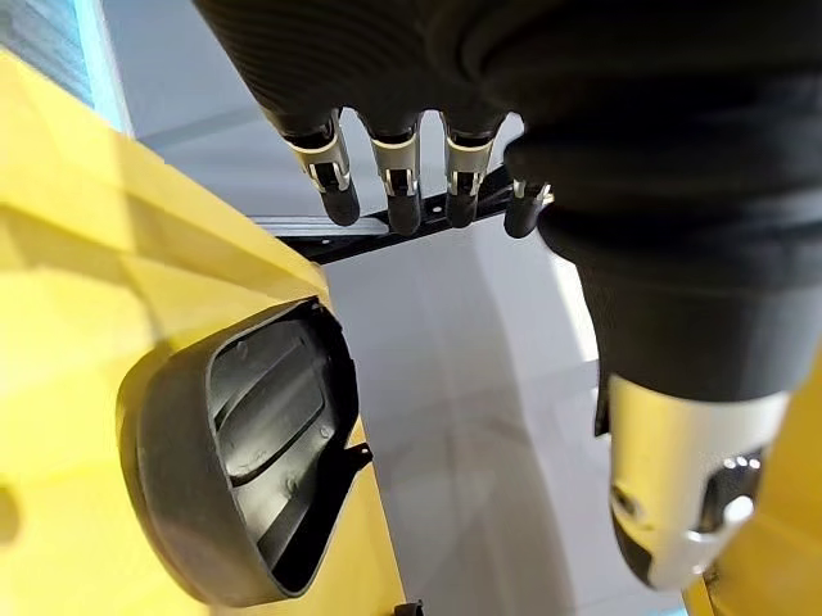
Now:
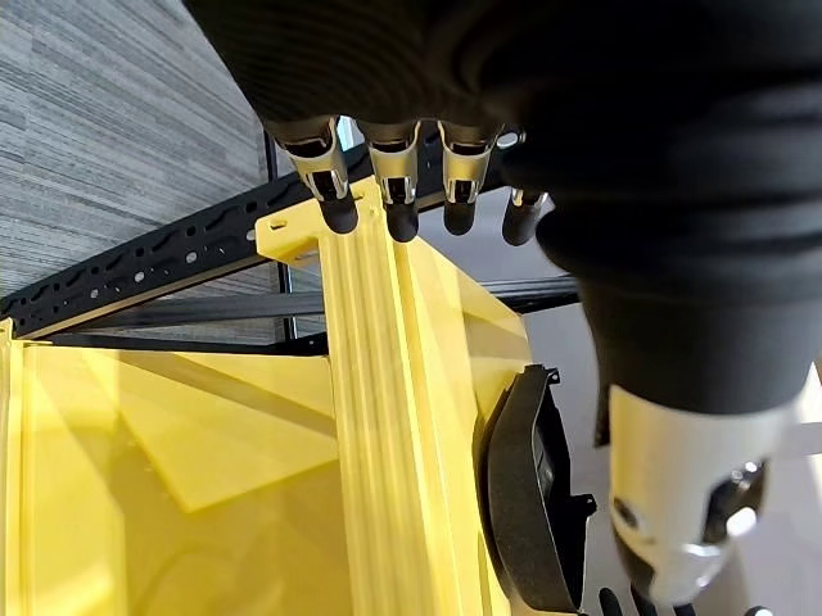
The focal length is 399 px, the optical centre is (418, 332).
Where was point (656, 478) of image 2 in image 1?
on the gripper
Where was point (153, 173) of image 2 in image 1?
out of view
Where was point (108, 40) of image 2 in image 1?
out of view
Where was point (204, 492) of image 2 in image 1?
out of view
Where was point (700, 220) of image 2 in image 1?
on the gripper
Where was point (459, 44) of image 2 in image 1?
on the gripper
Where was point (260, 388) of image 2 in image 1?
out of view
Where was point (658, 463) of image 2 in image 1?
on the gripper
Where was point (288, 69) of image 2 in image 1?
on the gripper
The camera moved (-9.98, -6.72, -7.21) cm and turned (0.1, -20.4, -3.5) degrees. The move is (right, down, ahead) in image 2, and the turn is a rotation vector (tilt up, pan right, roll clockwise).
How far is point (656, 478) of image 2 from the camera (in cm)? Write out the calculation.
Match in image 1: it moves with the camera, so can't triangulate
Depth by eye ≈ 6.9 cm
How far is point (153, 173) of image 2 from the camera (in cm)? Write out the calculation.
Match in image 1: out of view, so can't triangulate
Depth by eye ≈ 75.7 cm
